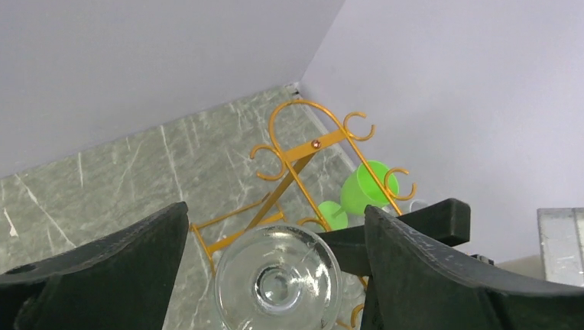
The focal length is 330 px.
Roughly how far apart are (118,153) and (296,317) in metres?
0.545

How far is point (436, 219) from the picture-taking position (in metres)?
0.163

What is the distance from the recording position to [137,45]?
0.464 metres

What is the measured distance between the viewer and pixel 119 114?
0.554 m

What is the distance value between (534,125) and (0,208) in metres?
0.821

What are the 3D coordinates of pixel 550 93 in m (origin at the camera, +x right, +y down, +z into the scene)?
(0.383, -0.105, 0.489)

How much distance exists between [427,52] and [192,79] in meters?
0.429

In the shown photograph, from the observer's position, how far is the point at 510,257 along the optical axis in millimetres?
628

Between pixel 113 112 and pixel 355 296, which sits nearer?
pixel 113 112

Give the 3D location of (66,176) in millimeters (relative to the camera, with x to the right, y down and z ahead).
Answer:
(-368, 18, 531)

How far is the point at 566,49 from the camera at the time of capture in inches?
18.05

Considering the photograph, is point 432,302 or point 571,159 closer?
point 432,302

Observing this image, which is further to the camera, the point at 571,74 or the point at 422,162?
the point at 422,162

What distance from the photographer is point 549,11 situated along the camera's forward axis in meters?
0.457

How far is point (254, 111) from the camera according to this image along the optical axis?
29.67 inches

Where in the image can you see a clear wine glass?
[279,285]

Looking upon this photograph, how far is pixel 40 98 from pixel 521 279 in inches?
21.43

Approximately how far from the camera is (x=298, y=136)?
2.516ft
